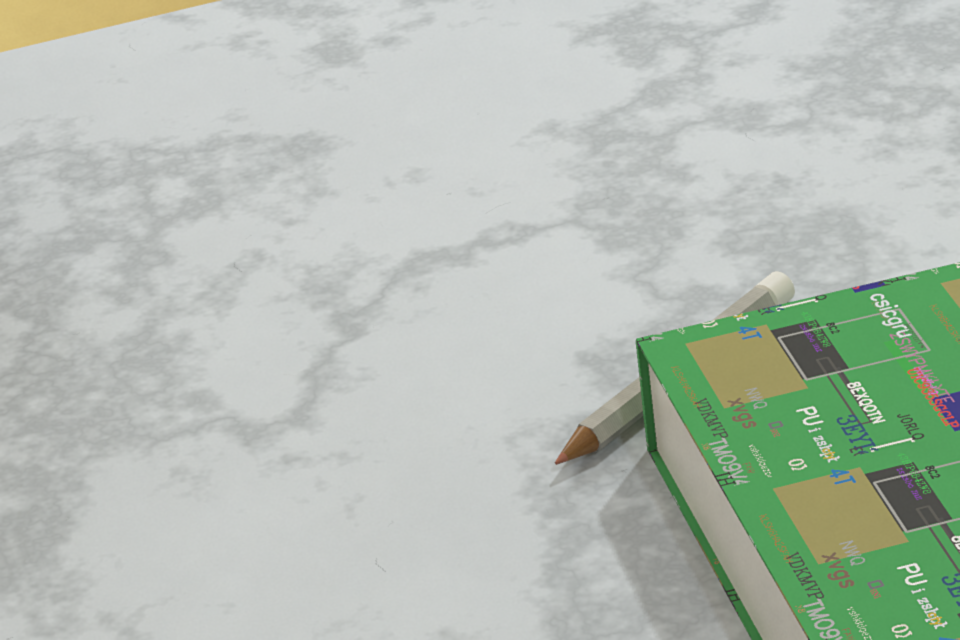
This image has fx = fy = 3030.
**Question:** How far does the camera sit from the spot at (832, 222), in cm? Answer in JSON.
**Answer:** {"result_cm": 81.9}

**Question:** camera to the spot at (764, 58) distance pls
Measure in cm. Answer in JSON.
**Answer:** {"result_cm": 90.4}

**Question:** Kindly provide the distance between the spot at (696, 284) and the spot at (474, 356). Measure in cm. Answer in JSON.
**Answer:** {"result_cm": 6.4}

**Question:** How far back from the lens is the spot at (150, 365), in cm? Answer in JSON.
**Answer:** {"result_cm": 79.8}

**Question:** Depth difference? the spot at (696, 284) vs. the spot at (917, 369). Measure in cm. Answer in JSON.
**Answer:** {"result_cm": 10.6}

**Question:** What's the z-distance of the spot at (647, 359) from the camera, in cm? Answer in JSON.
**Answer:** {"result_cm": 71.2}

